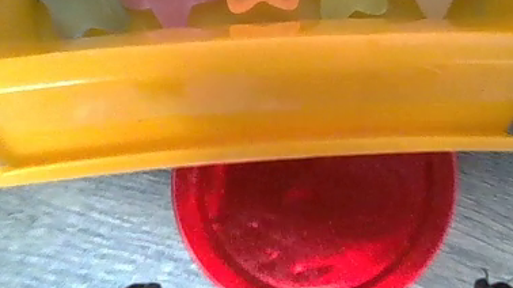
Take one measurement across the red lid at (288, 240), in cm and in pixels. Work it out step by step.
Actual size ≈ 5.8 cm
Edge pixels: (188, 245), (444, 234)
Size in the image = √((444 − 188)² + (245 − 234)²) = 256 px
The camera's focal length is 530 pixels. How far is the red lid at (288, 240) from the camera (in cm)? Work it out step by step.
Distance from the camera = focal length × actual size / size in the image = 530 × 5.8 / 256 = 12.0 cm
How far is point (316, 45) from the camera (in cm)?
7.8
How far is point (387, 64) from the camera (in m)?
0.08
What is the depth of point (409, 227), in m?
0.12
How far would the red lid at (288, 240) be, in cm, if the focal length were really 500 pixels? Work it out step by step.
Distance from the camera = focal length × actual size / size in the image = 500 × 5.8 / 256 = 11.3 cm
